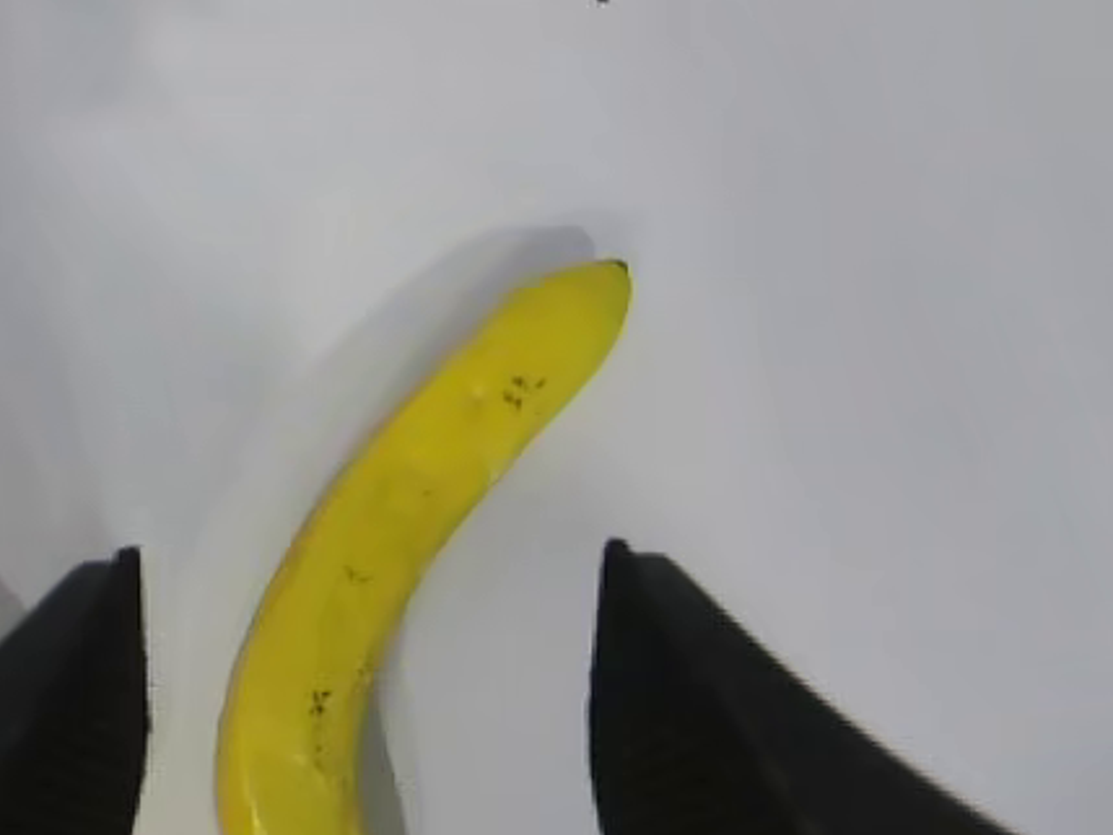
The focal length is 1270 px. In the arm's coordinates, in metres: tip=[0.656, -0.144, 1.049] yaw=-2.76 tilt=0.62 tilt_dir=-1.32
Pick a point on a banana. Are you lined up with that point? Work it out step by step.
Banana: pixel (374, 659)
Going straight down, the gripper lands at: (275, 623)
Offset right in the picture ≈ 0.025 m
Offset up in the picture ≈ -0.009 m
Picture right, in the arm's axes = (cos(yaw), sin(yaw)) = (cos(-2.76), sin(-2.76)) = (-0.928, -0.372)
Picture up, in the arm's axes = (-sin(yaw), cos(yaw)) = (0.372, -0.928)
Move = offset right × picture right + offset up × picture up = 0.025 × (-0.928, -0.372) + (-0.009) × (0.372, -0.928) = (-0.027, -0.001) m
Goal = tip + move = (0.656, -0.144) + (-0.027, -0.001) = (0.629, -0.145) m
Length of the move = √((-0.027)² + (-0.001)²) = 0.027 m
Lined up (within 0.02 m)? 0.027 ≥ 0.02, so no
